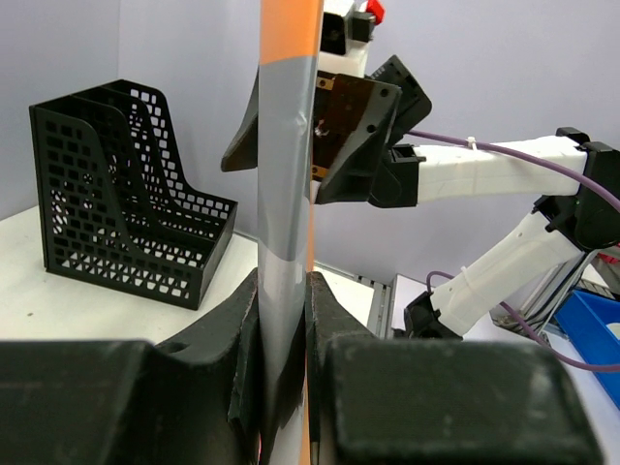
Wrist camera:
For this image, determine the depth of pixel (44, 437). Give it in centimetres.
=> ~3.0 cm
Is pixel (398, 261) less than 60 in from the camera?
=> yes
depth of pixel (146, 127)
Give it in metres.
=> ~0.670 m
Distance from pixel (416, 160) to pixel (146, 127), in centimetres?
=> ~48.5 cm
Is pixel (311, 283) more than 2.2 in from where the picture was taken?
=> yes
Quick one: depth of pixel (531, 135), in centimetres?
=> ~71.0 cm
